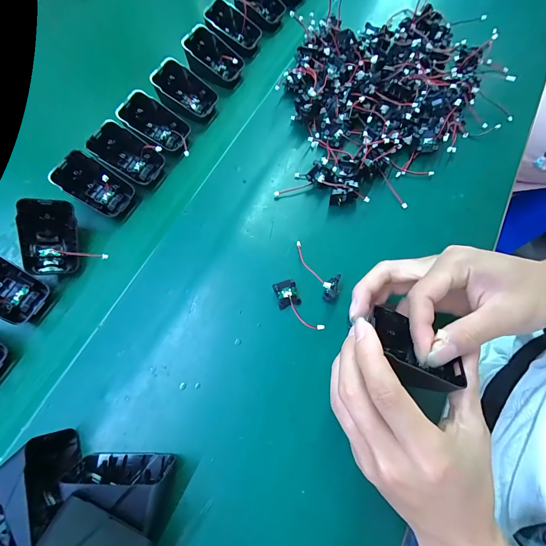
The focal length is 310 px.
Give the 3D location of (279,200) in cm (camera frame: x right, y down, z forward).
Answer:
(0.7, -7.7, 32.9)

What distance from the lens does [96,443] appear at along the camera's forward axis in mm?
242

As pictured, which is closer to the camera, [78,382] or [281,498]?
[281,498]

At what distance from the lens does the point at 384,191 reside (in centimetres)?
33.6

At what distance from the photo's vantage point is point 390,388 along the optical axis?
174mm

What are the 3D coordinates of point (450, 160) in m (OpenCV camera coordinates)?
(0.202, -0.128, 0.352)

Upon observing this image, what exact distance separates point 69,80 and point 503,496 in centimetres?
114.7

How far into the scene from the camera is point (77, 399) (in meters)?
0.258

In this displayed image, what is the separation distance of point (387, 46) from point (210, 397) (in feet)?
1.491

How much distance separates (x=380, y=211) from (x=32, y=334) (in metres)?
0.356

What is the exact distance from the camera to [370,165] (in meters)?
0.321

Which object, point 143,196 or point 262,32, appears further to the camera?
point 262,32

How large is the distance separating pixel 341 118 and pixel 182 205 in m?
0.198

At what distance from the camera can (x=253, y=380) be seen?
0.867ft

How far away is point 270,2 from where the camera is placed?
434 millimetres

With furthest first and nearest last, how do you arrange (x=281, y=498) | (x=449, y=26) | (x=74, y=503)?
(x=449, y=26) → (x=281, y=498) → (x=74, y=503)

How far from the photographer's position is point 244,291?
293 mm

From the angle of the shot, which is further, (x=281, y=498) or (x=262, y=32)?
(x=262, y=32)

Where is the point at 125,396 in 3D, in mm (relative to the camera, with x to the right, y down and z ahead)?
(-122, 103, 258)

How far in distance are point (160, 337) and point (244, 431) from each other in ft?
0.352

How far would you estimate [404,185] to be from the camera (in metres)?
0.339

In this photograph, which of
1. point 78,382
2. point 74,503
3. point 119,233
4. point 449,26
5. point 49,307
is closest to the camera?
point 74,503

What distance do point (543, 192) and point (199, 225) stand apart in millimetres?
672
